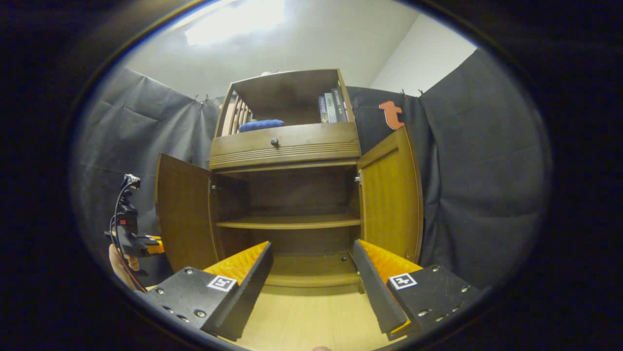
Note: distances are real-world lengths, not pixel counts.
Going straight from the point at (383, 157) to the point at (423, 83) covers 143.5 cm.
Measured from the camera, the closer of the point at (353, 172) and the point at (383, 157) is the point at (383, 157).
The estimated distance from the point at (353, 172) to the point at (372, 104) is 76.2 cm.
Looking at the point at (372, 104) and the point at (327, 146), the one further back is the point at (372, 104).
